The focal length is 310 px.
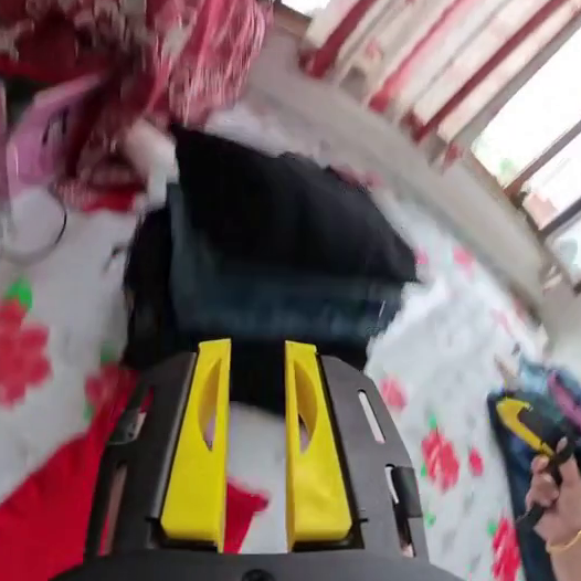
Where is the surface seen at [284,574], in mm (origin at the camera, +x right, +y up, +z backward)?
(0, -49, -39)

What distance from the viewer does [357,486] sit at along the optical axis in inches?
2.49

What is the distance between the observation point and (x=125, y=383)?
250mm

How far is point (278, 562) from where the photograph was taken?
0.041 metres

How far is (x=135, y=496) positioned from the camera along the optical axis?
0.054 m

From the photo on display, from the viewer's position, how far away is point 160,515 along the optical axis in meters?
0.052

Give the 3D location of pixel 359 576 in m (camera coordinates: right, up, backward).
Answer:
(0.014, -0.050, -0.040)

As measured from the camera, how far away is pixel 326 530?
5.3 centimetres

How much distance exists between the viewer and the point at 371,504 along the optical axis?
5.9cm

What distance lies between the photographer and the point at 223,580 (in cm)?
3.7

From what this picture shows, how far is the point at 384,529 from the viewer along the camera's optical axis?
53 mm
